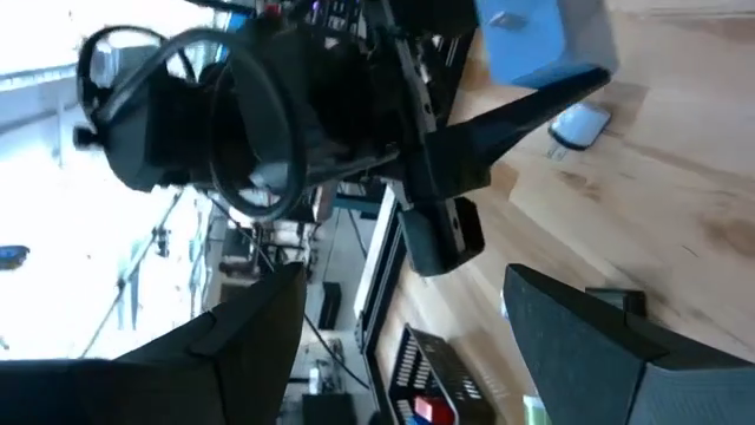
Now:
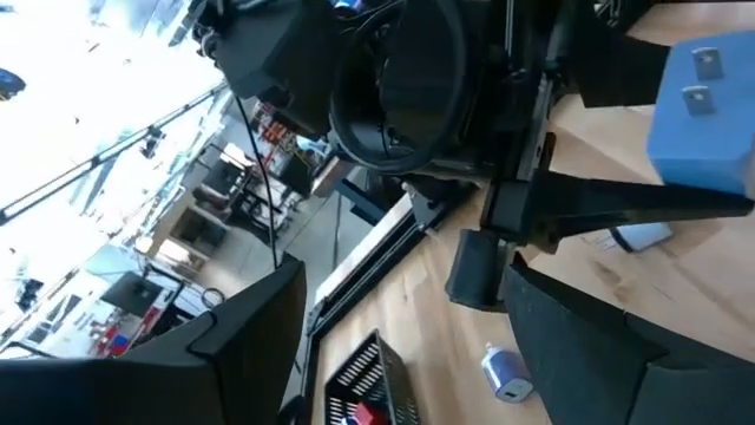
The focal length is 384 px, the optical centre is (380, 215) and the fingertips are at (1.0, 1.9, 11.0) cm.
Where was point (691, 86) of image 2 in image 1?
[495, 17]
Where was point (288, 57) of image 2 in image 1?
[161, 140]
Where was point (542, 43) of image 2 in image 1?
[379, 14]
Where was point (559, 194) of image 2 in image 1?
[455, 143]
